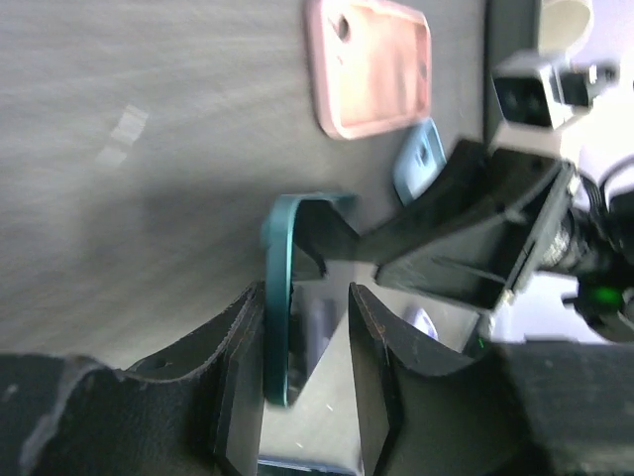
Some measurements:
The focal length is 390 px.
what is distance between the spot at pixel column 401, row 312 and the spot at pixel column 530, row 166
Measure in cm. 17.6 centimeters or so.
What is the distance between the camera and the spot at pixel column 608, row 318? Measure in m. Estimated at 0.297 meters.
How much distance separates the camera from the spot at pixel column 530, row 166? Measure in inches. The camera is 9.0 inches from the spot at pixel column 530, row 166.
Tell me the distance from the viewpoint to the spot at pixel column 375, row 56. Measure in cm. About 26.6 centimeters.
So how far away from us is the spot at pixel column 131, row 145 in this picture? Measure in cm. About 13.5 centimeters.
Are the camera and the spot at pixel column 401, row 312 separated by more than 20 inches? no
